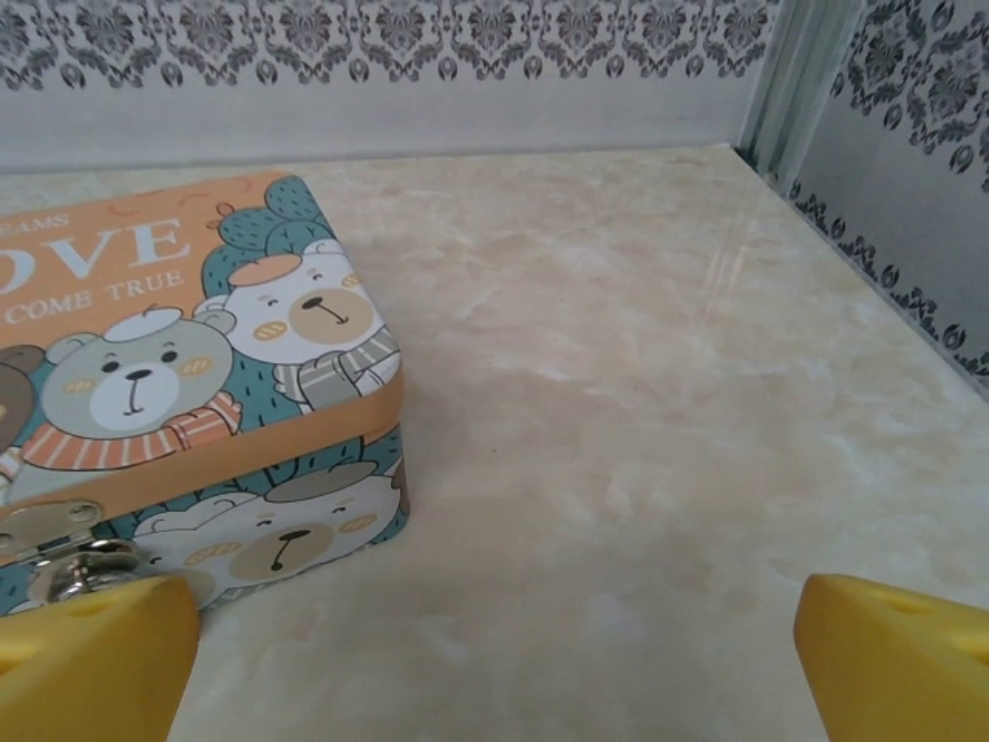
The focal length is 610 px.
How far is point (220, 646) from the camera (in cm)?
17.4
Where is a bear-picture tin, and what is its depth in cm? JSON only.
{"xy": [201, 359], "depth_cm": 15.4}
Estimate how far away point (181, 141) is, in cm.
41.6
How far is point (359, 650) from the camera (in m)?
0.175
